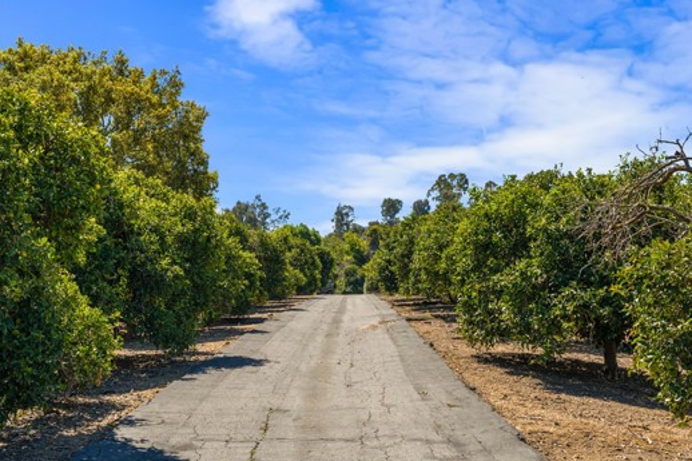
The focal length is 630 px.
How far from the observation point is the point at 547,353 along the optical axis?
1720cm

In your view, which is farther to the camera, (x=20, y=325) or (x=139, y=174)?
(x=139, y=174)

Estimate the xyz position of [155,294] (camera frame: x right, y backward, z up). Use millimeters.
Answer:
(-5734, -18758, -1933)

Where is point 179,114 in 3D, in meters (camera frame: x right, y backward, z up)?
(-11.14, -41.69, 7.78)

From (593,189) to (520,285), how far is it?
3369 mm

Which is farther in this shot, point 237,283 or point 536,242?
point 237,283

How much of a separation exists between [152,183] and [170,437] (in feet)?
51.6

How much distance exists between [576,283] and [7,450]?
1347cm

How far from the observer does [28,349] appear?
29.6 ft

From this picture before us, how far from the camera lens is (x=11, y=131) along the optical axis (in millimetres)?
9578

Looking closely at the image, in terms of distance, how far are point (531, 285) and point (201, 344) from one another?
46.4 ft

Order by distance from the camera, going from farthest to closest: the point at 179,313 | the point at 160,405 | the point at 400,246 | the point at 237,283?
1. the point at 400,246
2. the point at 237,283
3. the point at 179,313
4. the point at 160,405

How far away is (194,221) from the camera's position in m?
23.0

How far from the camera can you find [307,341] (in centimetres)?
2650

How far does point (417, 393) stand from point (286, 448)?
17.6 feet

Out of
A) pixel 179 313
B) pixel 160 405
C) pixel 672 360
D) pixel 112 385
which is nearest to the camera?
pixel 672 360

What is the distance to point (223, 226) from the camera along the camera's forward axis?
83.2 feet

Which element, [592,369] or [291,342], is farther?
[291,342]

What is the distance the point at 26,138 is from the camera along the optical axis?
10636mm

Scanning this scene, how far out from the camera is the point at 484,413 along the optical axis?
12.4m

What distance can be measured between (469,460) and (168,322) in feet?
38.7

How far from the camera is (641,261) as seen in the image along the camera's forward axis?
9.53m

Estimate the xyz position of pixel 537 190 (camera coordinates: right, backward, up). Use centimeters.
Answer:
(611, -2038, 128)
